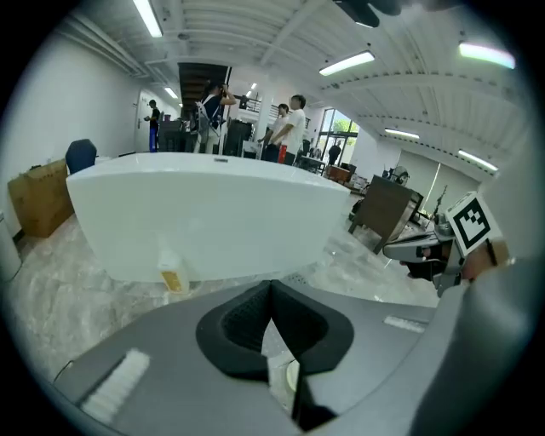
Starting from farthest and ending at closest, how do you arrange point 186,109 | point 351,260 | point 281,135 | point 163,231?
point 186,109 → point 281,135 → point 351,260 → point 163,231

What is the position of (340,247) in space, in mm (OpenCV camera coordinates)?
(665, 293, 1157)

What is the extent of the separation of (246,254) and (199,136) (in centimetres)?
175.6

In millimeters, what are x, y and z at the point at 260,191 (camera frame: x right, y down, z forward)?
(-44, -96, 461)

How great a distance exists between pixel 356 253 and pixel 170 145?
3.333 metres

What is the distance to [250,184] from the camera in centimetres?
43.5

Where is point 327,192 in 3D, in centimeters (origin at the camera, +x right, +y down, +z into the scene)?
(26.7, -12.4, 58.9)

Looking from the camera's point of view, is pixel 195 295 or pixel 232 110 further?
pixel 232 110

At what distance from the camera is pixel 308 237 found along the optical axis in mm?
718

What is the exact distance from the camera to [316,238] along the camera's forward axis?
2.467 ft

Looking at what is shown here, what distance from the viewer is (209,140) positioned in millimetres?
1554

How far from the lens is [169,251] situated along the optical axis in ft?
1.455

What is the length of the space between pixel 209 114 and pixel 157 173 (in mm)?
1668

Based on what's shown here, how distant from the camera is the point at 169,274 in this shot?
1.386ft

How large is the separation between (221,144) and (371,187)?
124.09 inches

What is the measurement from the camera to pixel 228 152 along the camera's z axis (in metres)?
2.842

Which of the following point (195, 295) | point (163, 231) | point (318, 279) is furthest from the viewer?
point (318, 279)

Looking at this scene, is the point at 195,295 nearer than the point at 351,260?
Yes

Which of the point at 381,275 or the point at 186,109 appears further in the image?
the point at 186,109

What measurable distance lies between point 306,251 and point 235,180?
0.614m

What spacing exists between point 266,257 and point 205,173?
504mm

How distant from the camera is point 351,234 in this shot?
4.779ft

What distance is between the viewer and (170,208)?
371mm
